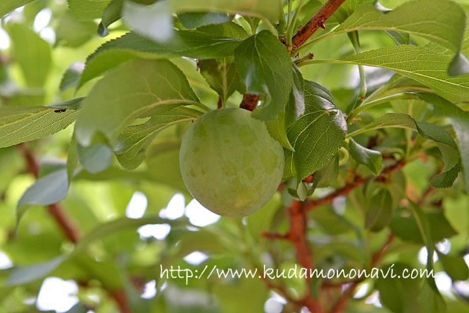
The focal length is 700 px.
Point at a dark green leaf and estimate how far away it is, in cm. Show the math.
Pixel: (131, 98)
Opposite edges: (75, 125), (182, 73)
Size in the image = sqrt((182 - 75)**2 + (125 - 73)**2) = 119 px
True size ~ 4.0 cm
Distance from the camera = focal length * true size / size in the image = 700 * 4.0 / 119 = 23.5 cm
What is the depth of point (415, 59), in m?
0.260
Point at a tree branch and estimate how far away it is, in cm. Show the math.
Pixel: (350, 186)
Opposite edges: (305, 208), (404, 162)
Size in the image = sqrt((404 - 305)**2 + (208 - 162)**2) = 109 px
True size ~ 5.4 cm
Distance from the camera = focal length * true size / size in the image = 700 * 5.4 / 109 = 34.7 cm
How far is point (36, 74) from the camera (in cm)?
48.8
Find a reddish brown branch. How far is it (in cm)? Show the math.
Pixel: (53, 207)
Opposite edges: (20, 143), (76, 242)
Size in the image = sqrt((76 - 20)**2 + (242 - 143)**2) = 114 px
True size ~ 7.7 cm
Distance from the camera = focal length * true size / size in the image = 700 * 7.7 / 114 = 47.3 cm
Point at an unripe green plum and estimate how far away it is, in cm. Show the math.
Pixel: (231, 162)
Opposite edges: (205, 113), (256, 210)
Size in the image = sqrt((256 - 205)**2 + (210 - 113)**2) = 110 px
True size ~ 3.9 cm
Distance from the camera = focal length * true size / size in the image = 700 * 3.9 / 110 = 24.8 cm
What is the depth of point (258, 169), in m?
0.251
